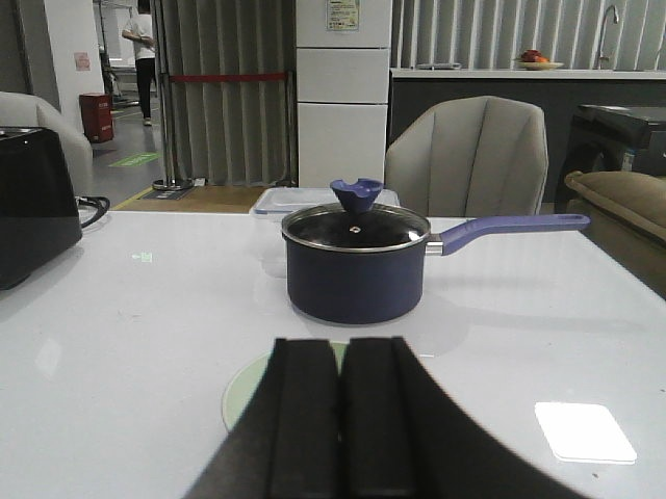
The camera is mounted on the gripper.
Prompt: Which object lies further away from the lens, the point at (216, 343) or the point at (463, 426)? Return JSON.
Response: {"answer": "point at (216, 343)"}

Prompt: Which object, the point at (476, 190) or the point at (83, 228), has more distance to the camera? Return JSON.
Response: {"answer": "point at (476, 190)"}

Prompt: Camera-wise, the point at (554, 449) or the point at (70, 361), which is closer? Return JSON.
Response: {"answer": "point at (554, 449)"}

